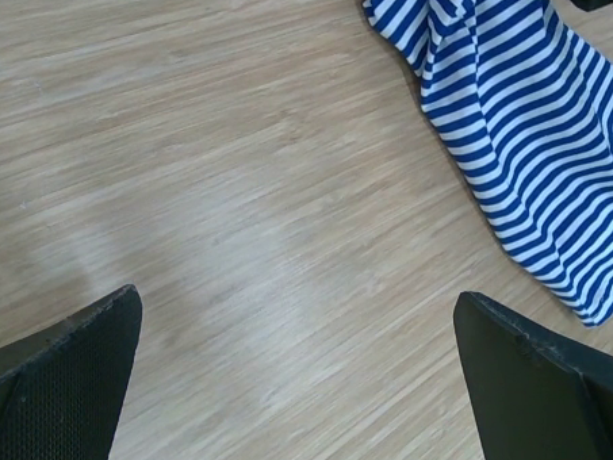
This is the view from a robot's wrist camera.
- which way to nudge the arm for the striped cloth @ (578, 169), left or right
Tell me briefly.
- Right, that's it.
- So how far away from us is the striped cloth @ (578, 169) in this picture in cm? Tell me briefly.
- Close to 32.7 cm.
